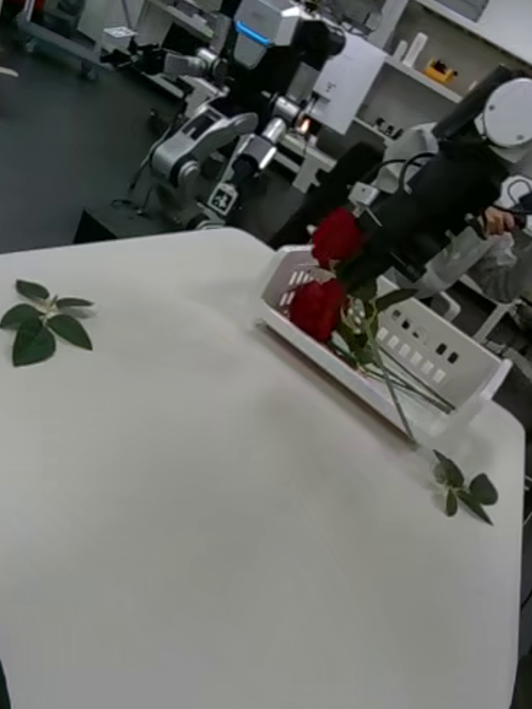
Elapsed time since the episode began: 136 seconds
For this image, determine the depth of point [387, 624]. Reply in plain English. That's 0.49 m.
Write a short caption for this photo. Artificial roses in a basket
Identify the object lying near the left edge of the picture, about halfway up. It is a small sprig of dark green leaves.
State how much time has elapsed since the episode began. 136 seconds have elapsed since the episode began.
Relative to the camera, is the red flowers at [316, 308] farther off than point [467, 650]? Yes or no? yes
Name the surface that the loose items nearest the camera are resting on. A smooth white tabletop
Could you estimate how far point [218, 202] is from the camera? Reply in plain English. 2.13 m from the camera.
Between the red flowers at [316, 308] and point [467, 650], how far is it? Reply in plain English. 0.50 m
